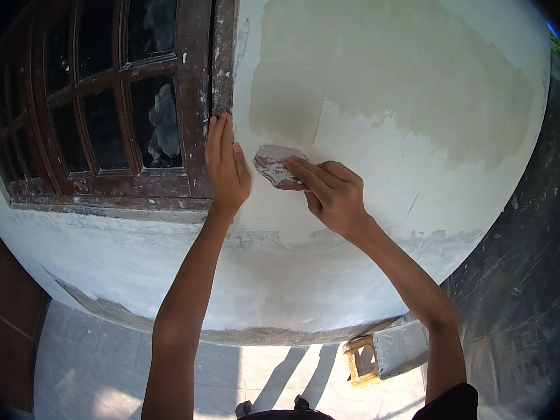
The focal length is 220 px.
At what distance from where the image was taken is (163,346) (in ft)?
0.629

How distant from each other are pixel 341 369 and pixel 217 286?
1123 millimetres

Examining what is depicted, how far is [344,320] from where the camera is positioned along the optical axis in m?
0.901

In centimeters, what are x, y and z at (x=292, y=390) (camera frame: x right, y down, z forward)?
(8.3, 112.8, 98.9)

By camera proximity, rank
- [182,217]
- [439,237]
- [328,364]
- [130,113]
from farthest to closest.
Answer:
[328,364] → [439,237] → [182,217] → [130,113]

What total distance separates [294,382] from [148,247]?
1216 millimetres

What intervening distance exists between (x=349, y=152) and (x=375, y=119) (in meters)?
0.074

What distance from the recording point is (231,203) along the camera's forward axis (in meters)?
0.350

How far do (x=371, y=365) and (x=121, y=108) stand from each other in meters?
1.771

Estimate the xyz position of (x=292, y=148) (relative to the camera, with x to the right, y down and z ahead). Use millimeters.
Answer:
(21, -97, 332)

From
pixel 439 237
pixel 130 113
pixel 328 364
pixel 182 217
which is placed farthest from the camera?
pixel 328 364

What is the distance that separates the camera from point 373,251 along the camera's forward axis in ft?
0.946

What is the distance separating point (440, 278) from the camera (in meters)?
0.699

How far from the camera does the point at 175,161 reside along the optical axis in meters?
0.387

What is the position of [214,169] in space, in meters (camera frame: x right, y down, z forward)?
(-0.104, -0.065, 0.326)

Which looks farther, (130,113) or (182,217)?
(182,217)

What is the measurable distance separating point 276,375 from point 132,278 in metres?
1.061

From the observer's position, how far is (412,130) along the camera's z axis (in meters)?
0.314

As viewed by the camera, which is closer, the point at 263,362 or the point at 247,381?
the point at 247,381

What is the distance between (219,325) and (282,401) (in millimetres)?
684

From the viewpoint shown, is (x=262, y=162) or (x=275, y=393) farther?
(x=275, y=393)

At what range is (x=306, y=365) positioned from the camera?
1.131 metres

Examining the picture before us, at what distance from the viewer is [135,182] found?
0.394 meters
